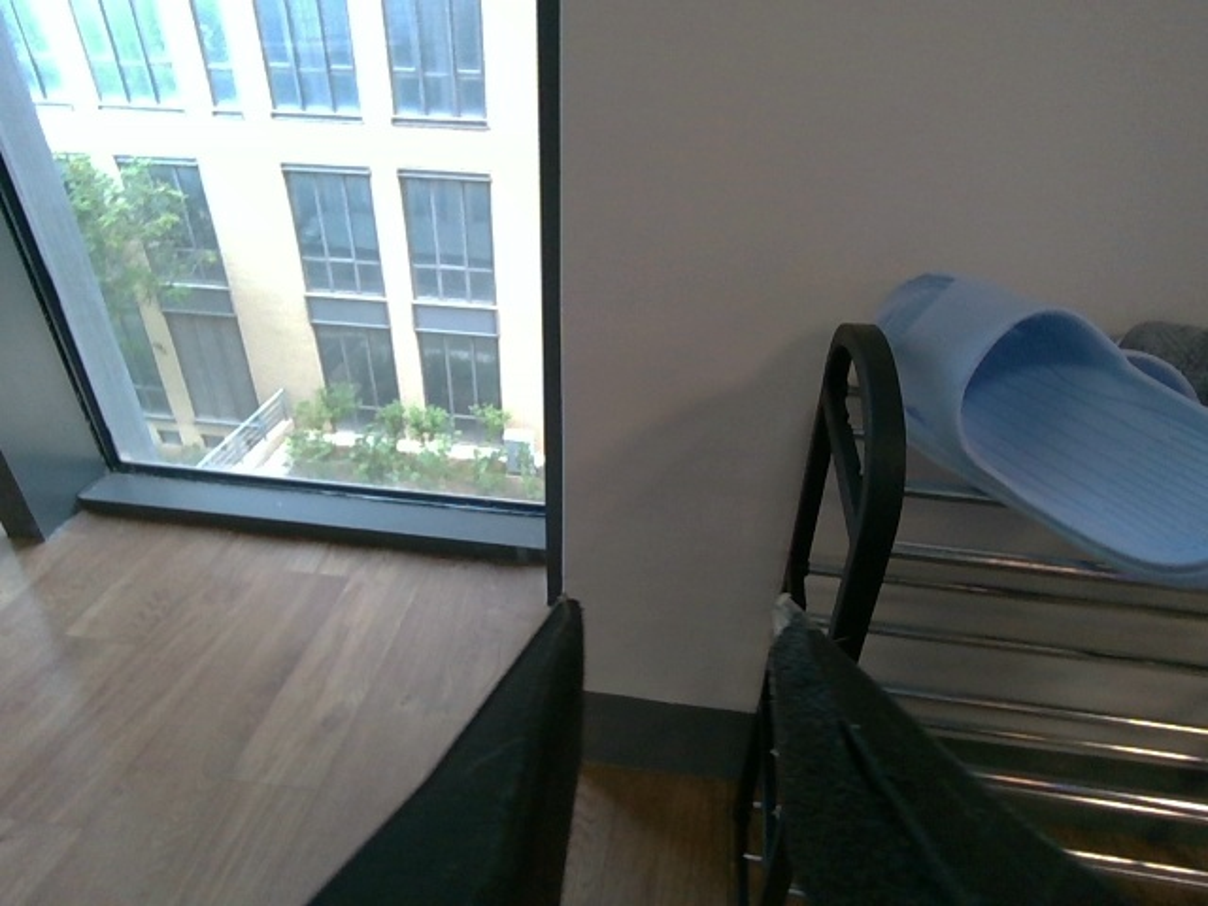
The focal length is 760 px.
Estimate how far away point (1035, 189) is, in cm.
46.2
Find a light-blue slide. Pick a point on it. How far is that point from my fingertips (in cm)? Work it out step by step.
Where the fingertips would meet: at (667, 619), depth ≈ 10.2 cm
Light-blue slide: at (1084, 435), depth ≈ 38.0 cm
Forward = object depth − fingertip depth = 38.0 − 10.2 = 27.8 cm
Right of the fingertips ≈ 23.7 cm
Down from the fingertips ≈ -3.5 cm
Total distance = √(forward² + right² + down²) = √(27.8² + 23.7² + (-3.5)²) = 36.7 cm
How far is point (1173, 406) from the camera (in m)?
0.36
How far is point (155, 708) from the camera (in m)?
0.86
